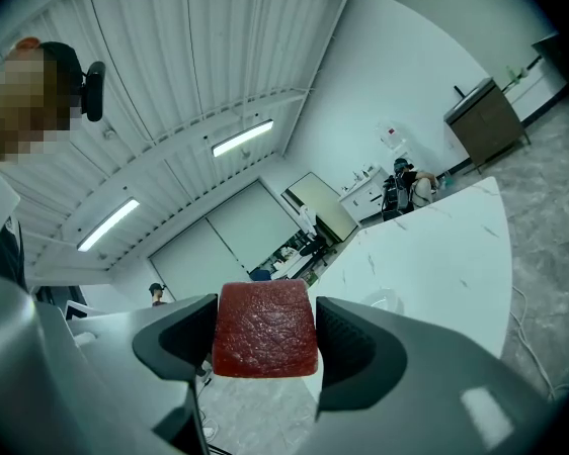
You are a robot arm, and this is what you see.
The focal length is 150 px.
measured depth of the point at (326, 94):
2317 mm.
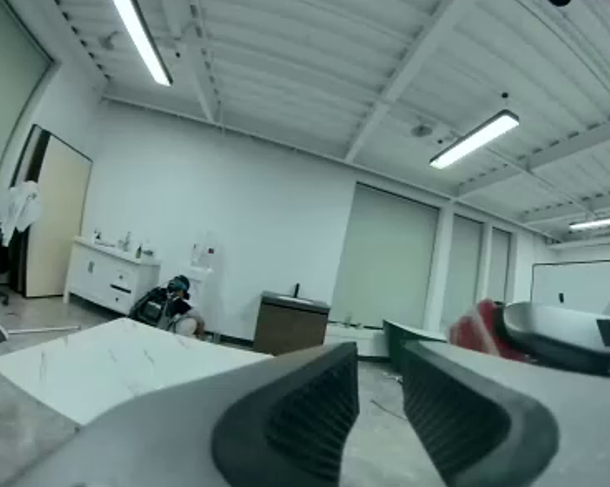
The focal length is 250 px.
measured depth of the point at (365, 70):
1915 mm.
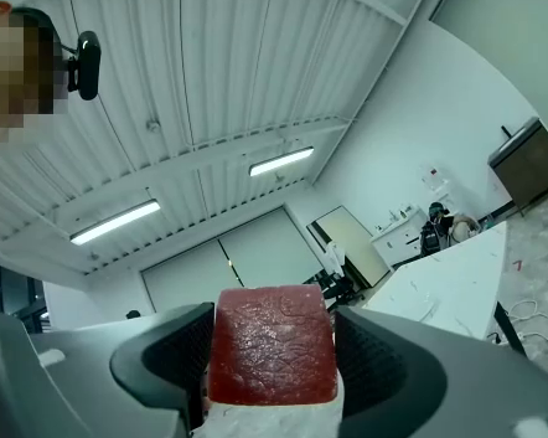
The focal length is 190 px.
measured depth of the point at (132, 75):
1079 mm.
